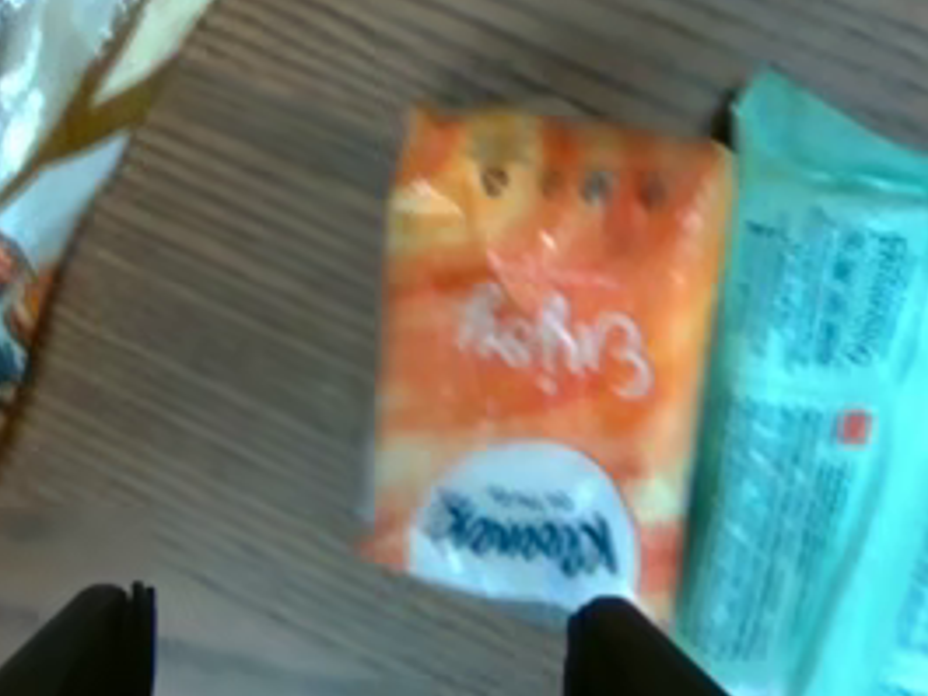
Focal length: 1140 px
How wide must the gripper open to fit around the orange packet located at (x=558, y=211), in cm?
5 centimetres
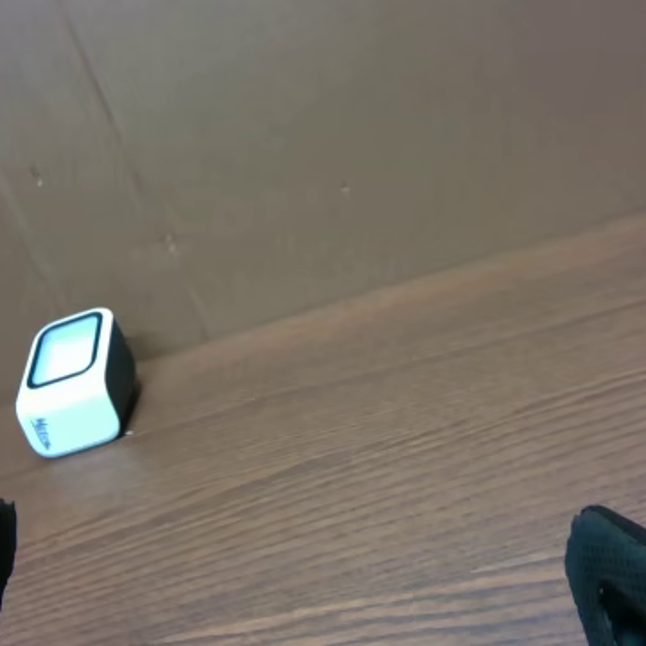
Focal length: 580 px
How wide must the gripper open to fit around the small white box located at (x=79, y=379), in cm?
11 centimetres
